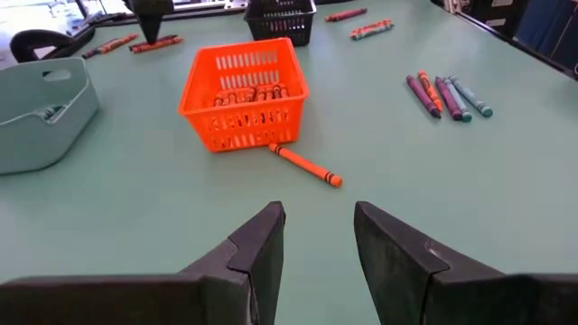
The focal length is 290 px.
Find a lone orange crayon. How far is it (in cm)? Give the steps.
Pixel: (307, 166)
Endpoints: (268, 145), (342, 184)
Apparent size = √((342 − 268)² + (184 − 145)²) = 84 px
Physical size ≈ 9.2 cm
Distance = focal length × physical size / apparent size = 290 × 9.2 / 84 = 31.8 cm
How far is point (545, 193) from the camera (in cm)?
27.7
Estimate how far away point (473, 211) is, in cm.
26.6
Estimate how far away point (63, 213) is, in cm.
29.9
